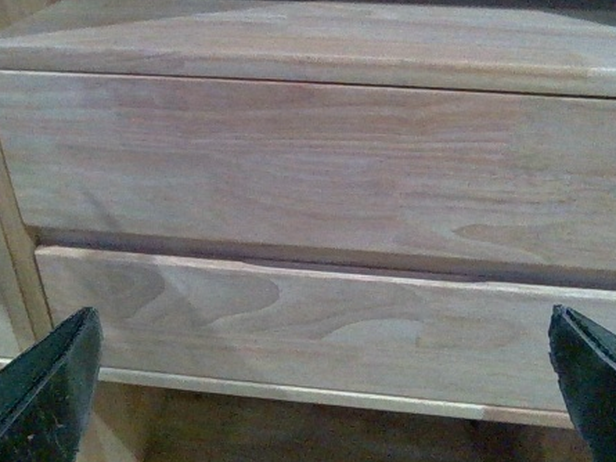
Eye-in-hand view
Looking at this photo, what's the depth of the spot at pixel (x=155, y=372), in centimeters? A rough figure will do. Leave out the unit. 55
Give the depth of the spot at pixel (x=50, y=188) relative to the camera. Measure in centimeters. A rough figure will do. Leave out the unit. 43
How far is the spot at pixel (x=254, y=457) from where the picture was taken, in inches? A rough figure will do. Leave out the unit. 36
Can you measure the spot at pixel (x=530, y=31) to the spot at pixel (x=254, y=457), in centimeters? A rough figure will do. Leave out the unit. 75
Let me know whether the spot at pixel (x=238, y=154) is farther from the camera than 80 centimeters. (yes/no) No.
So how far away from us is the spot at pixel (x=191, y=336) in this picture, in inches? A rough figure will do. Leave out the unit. 20
